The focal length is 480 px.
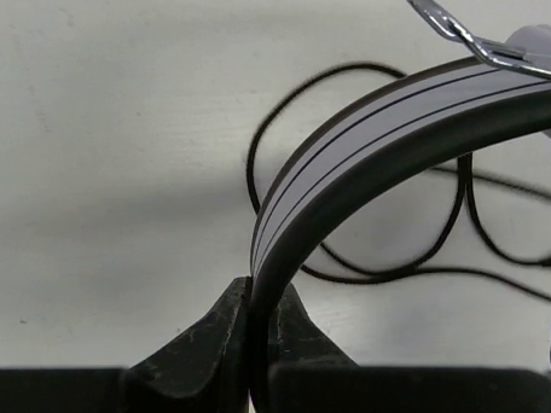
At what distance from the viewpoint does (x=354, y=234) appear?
0.314 metres

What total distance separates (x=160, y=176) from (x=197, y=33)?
8.9 cm

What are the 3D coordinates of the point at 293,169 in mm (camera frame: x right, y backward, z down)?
(5, -123, -9)

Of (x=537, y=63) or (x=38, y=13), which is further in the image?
(x=38, y=13)

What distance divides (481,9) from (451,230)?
0.147m

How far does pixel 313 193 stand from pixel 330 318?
22.4 cm

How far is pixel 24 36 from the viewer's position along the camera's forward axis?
27.9cm

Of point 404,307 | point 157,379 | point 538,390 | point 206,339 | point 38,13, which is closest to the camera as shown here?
point 538,390

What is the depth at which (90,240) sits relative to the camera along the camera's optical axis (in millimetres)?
291

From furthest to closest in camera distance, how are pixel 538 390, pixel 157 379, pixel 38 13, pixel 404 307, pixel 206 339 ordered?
pixel 404 307 > pixel 38 13 > pixel 206 339 > pixel 157 379 > pixel 538 390

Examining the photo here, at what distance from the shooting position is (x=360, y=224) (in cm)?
31.4

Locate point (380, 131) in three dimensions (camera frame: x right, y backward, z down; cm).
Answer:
(2.3, -10.3, -1.6)

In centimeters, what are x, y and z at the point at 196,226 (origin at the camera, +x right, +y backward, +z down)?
(-5.0, -30.0, 1.3)

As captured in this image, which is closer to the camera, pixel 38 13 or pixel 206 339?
pixel 206 339

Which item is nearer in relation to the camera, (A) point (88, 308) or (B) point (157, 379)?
(B) point (157, 379)

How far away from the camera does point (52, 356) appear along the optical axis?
0.292 meters

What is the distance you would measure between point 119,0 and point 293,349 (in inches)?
10.40

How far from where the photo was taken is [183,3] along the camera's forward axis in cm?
29.0

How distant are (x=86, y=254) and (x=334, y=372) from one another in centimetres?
28.5

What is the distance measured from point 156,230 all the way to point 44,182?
0.071 metres

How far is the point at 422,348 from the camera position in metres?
0.326

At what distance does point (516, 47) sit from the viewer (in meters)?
0.101

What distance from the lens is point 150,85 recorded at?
11.44 inches
